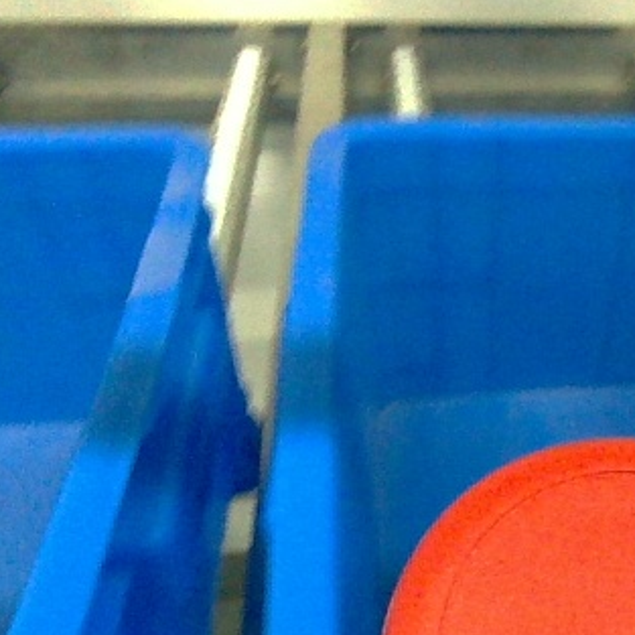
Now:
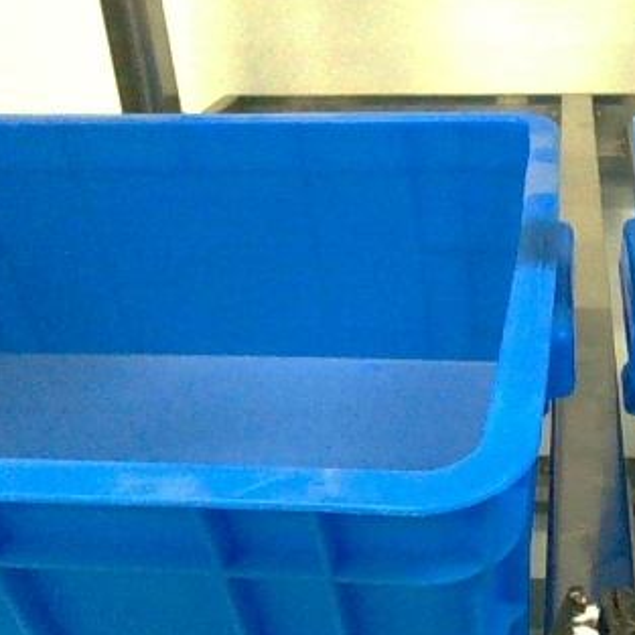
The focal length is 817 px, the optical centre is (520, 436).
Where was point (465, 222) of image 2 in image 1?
[123, 265]
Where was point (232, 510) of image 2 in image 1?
out of view
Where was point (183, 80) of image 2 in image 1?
out of view
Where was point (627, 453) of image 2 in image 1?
hidden
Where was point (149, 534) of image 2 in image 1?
out of view
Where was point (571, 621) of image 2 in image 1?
on the gripper
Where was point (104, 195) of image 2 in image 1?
out of view
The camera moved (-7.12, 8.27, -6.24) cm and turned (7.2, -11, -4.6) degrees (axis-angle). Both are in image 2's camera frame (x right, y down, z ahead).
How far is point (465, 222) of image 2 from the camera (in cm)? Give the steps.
Same point in image 1: (123, 265)
Lens distortion: small
Without the rotation = (123, 265) rotated by (-7.2, 11, 4.6) degrees = (317, 356)
Parallax in x = 317 − 465 = -148 px
Pixels from centre = 317 − 520 = -203 px
Depth = (focal length × move right − pixels from centre × move ahead) / parallax = (817 × (-7.12) − (-203) × (-6.24)) / (-148) = (-5817.04 − 1266.72) / (-148) = -7083.76 / (-148) = 47.9 cm
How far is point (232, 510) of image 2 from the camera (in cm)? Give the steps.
Same point in image 1: out of view, so can't triangulate
Estimated depth ≈ 19.6 cm
